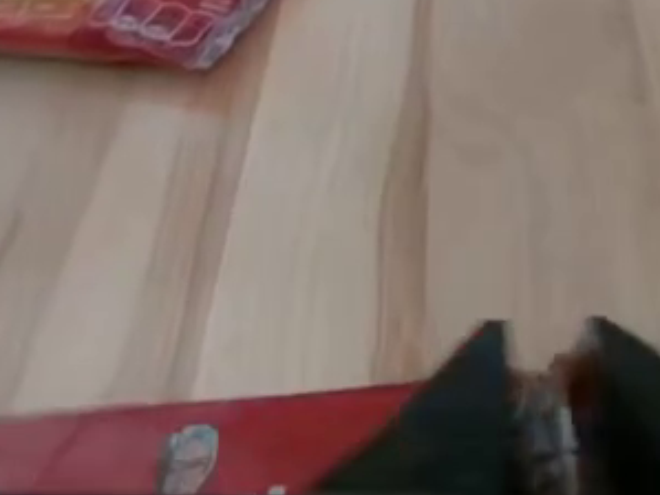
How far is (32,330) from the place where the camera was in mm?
174

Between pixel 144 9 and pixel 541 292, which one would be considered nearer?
pixel 541 292

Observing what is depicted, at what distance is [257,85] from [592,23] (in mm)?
82

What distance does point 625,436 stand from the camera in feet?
0.25

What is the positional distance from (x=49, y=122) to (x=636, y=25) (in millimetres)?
164

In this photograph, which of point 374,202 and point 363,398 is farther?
point 374,202

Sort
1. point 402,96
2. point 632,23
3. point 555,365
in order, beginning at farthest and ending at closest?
point 402,96 > point 632,23 > point 555,365

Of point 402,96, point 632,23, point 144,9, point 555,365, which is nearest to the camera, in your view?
point 555,365

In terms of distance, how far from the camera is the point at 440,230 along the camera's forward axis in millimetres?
128

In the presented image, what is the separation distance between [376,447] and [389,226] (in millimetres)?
72

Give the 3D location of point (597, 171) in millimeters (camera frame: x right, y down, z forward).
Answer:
(46, -13, 116)

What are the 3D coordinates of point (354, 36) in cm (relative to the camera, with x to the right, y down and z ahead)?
(0.6, -5.0, 17.0)

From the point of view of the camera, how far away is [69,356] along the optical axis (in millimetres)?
162

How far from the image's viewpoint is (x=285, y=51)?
0.18 meters

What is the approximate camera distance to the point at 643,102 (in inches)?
4.68

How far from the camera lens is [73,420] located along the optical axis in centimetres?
13.6

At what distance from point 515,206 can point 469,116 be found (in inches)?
1.04

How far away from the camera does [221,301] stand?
0.484 feet

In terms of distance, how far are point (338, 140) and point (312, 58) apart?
3.1cm

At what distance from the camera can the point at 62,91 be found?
0.741 feet

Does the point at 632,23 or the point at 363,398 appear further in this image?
the point at 632,23

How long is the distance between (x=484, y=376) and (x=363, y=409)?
0.098 ft

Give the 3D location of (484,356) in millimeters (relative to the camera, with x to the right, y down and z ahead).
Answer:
(20, 14, 89)
